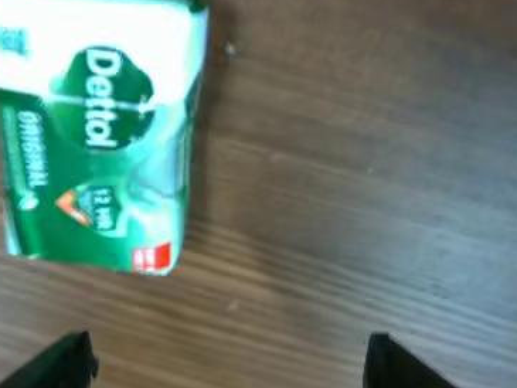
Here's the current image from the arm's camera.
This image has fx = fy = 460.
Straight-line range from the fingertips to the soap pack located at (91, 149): 6.3 cm.
